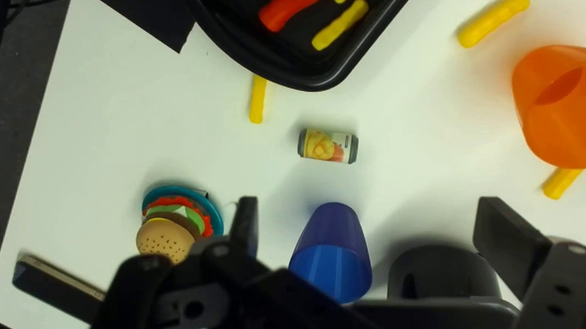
Q: Compute the depth of the black tray in camera coordinates. No need to be exact.
A: about 334 mm
Q: For a two-finger grasp, how wide is the small can? No need to be exact.
A: about 26 mm
Q: wondering how long the small can is
No need to be exact.
A: about 53 mm
